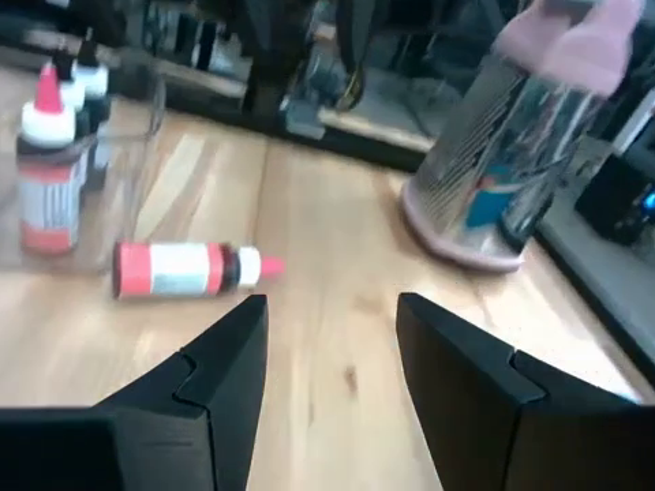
The point at <232, 205> sits forty-one centimetres from the camera.
The point at <609, 259> sits two hundred eighty-nine centimetres from the camera.
The point at <284, 128> sits fifty-seven centimetres from the camera.
The point at <601, 442> sits five centimetres from the camera.
